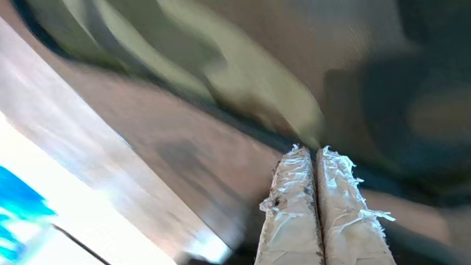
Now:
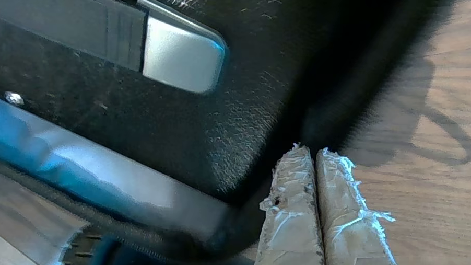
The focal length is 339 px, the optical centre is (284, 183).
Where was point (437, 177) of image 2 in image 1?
out of view
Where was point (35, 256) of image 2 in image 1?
[213, 226]
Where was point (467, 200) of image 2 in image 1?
out of view
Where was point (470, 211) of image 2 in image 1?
out of view
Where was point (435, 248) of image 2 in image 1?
out of view
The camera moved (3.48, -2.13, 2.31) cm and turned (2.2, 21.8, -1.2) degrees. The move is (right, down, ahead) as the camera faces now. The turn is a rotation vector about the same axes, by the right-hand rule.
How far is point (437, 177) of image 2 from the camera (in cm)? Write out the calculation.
Match in image 1: out of view, so can't triangulate
Estimated depth ≈ 32.9 cm
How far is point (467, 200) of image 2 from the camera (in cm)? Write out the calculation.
Match in image 1: out of view, so can't triangulate
Estimated depth ≈ 34.1 cm
